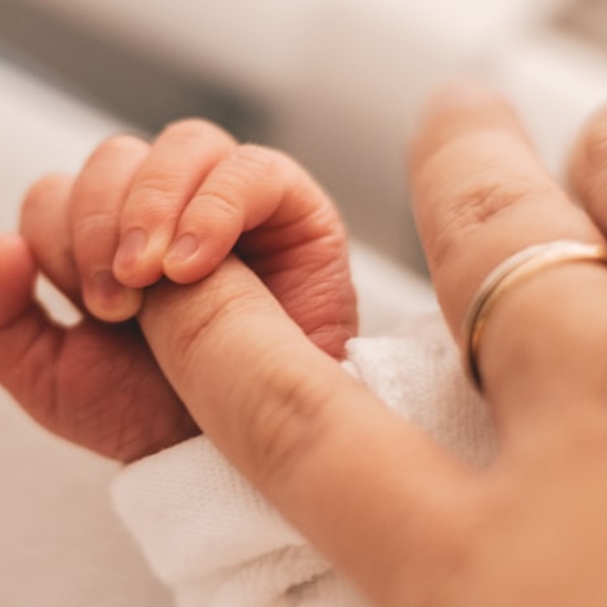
Say the depth of the gold wedding ring.
Options: 13.0 cm | 19.3 cm
19.3 cm
